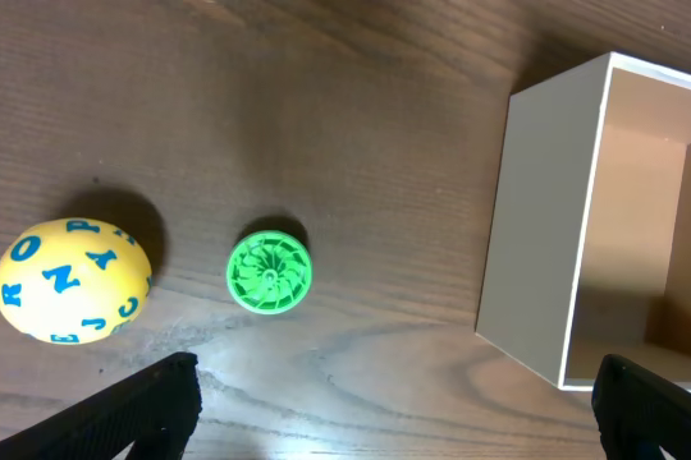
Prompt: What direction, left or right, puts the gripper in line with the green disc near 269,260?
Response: Left.

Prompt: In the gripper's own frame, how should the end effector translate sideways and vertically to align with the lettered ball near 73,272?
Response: 14.8 cm to the left / 3.0 cm down.

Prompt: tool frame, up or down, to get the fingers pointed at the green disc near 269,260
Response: Down.

